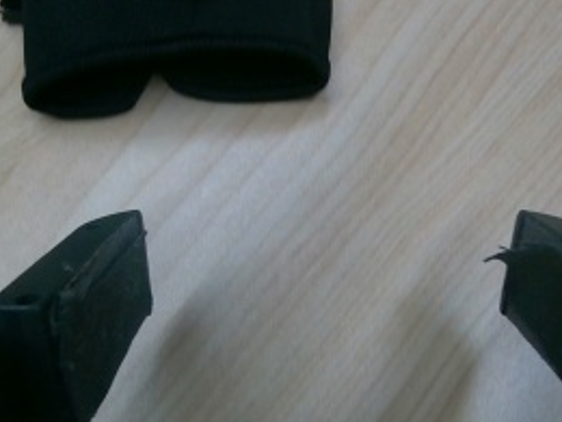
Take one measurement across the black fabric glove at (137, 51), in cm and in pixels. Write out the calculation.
Real span ≈ 8.1 cm
Opposite edges: (24, 51), (327, 51)
Span in the image = 327 - 24 = 303 px
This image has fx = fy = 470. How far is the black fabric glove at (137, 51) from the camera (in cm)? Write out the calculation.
Distance = focal length · real span / span in the image = 470 · 8.1 / 303 = 12.6 cm
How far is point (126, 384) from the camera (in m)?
0.10
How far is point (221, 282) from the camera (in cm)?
11.5
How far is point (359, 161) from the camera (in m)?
0.13
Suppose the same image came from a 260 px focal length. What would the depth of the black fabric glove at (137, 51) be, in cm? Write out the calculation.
Distance = focal length · real span / span in the image = 260 · 8.1 / 303 = 7.0 cm
